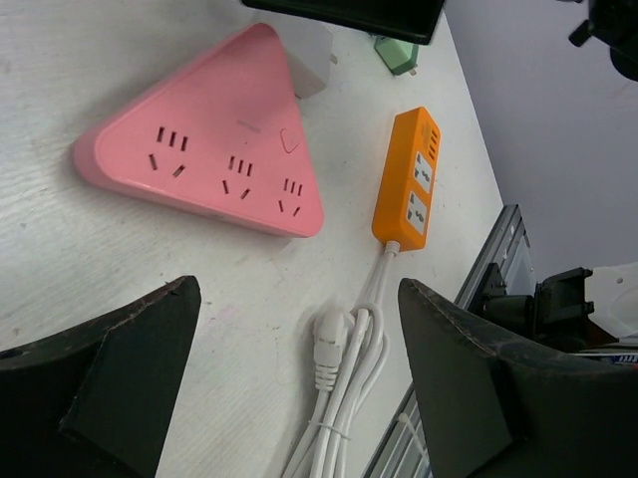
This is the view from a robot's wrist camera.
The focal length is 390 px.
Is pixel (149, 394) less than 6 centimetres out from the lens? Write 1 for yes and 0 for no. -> 0
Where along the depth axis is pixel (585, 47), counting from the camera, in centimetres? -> Somewhere near 56.1 centimetres.
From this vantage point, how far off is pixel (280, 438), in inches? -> The camera is 10.3 inches from pixel (280, 438).
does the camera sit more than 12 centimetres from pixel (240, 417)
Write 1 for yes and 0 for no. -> 1
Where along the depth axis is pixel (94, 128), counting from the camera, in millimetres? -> Roughly 177 millimetres.
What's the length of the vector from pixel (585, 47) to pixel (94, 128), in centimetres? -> Close to 67.0 centimetres.
